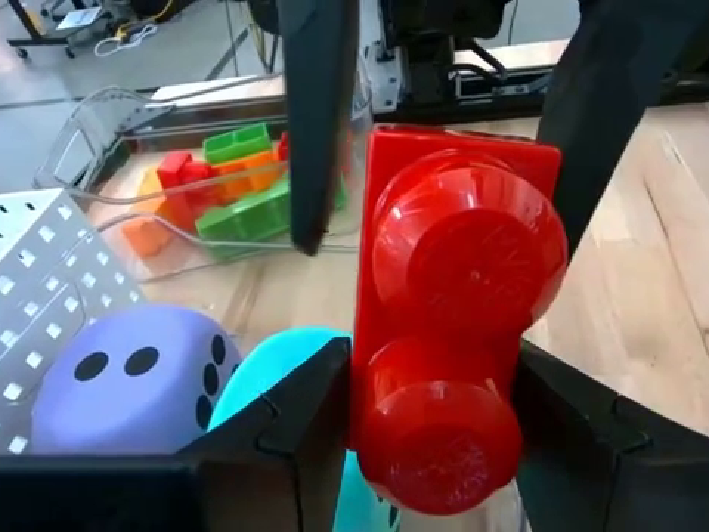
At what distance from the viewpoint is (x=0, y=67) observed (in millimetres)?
3952

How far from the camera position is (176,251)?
434 millimetres

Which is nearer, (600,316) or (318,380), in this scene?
(318,380)

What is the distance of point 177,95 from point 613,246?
563mm

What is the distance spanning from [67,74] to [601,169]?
14.190 feet

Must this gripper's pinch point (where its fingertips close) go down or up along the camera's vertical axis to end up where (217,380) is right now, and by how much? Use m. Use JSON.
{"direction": "down", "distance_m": 0.041}

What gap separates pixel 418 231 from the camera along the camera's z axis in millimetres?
66

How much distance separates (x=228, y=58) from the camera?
3229 mm

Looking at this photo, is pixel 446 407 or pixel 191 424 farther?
pixel 191 424

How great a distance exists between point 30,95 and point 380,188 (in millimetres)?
4201

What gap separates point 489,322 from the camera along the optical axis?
0.07 m

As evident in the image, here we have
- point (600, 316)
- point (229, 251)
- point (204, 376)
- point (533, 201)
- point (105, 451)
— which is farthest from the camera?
point (229, 251)

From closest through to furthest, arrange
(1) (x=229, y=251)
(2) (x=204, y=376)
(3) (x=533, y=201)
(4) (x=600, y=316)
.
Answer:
(3) (x=533, y=201), (2) (x=204, y=376), (4) (x=600, y=316), (1) (x=229, y=251)

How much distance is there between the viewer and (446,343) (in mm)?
75

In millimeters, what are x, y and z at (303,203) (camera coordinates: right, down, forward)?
(-9, -11, 86)

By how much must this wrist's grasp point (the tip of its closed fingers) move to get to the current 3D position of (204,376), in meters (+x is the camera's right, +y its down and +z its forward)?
(-0.093, 0.036, 0.140)

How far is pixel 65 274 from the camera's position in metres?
0.30

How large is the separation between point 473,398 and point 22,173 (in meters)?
3.18

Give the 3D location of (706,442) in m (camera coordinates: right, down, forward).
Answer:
(0.045, 0.022, 0.058)

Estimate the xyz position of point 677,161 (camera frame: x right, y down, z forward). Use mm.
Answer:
(270, -87, 383)

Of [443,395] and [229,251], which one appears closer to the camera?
[443,395]

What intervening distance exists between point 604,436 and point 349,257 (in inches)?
12.91

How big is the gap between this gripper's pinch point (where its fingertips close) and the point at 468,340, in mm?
37

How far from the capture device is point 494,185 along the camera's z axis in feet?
0.22

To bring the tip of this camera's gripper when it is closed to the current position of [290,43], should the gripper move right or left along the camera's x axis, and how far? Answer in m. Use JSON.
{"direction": "left", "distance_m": 0.028}

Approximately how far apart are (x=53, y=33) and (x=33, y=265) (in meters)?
4.78

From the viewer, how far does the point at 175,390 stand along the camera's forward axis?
0.23 m
